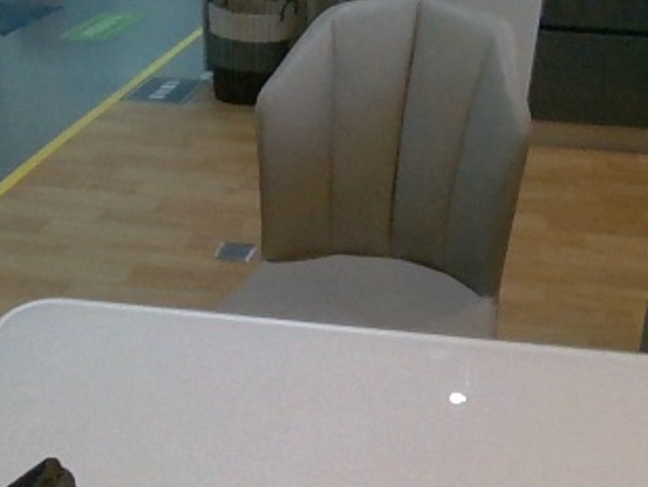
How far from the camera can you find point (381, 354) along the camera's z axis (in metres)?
0.77

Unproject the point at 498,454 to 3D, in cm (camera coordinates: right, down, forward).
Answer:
(13.8, 16.6, 64.3)

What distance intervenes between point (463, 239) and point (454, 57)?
0.30 meters

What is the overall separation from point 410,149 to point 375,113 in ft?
0.27

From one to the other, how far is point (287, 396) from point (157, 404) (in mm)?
110

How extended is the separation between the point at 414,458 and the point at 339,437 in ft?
0.21

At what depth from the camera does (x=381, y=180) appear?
145.8cm

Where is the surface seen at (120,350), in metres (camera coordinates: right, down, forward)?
(-0.190, 0.101, 0.779)

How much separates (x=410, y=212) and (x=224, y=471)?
0.89 meters

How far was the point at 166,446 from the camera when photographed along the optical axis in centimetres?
65.1

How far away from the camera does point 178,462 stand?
24.92 inches

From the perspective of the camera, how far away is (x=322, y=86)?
1397 millimetres

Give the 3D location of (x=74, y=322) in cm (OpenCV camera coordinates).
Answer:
(-24.6, 7.9, 82.3)

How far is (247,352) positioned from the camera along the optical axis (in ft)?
2.55

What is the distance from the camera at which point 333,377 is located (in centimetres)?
74.1

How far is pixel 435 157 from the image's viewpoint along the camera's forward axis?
4.584 ft

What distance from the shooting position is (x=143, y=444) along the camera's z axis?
0.65m
